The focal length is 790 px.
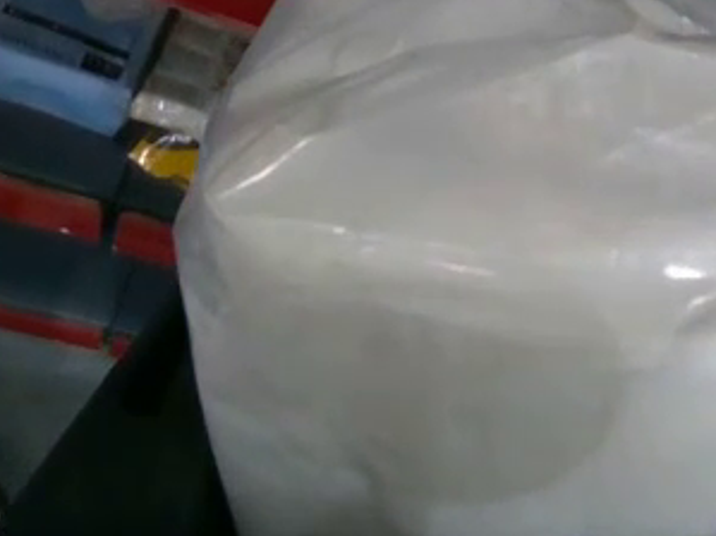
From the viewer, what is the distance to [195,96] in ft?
2.18

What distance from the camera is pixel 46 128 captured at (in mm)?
673

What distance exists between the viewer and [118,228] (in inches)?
27.25

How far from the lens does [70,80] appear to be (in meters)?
0.65

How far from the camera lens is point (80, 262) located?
102.8cm

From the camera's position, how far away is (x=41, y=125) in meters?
0.67

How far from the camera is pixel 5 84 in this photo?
0.65m

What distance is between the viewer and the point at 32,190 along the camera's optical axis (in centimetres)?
67.2

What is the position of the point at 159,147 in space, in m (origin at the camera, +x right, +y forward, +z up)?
(-0.165, 0.681, 0.103)

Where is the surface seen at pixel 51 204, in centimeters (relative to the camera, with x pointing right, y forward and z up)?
(-24.8, 67.7, 5.3)

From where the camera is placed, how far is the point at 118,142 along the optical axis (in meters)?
0.68

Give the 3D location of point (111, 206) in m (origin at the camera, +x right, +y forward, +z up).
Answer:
(-0.204, 0.687, 0.052)
